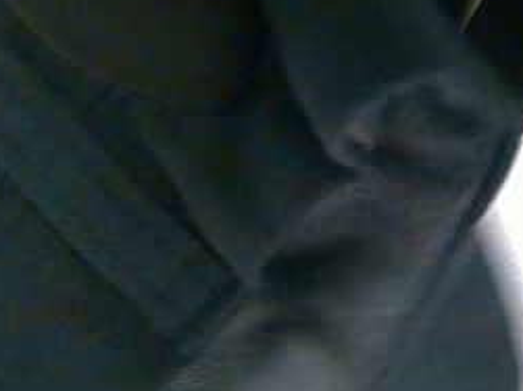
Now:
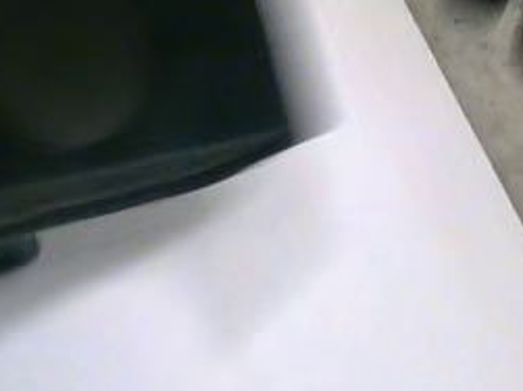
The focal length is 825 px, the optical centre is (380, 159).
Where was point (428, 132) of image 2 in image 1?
out of view
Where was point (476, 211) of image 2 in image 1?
out of view
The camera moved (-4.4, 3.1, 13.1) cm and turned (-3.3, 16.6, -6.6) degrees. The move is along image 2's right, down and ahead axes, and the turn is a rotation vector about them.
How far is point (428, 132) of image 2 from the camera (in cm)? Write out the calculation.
Match in image 1: out of view, so can't triangulate
Estimated depth ≈ 49.7 cm
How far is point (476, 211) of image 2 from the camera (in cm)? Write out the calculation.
Match in image 1: out of view, so can't triangulate
Estimated depth ≈ 50.8 cm
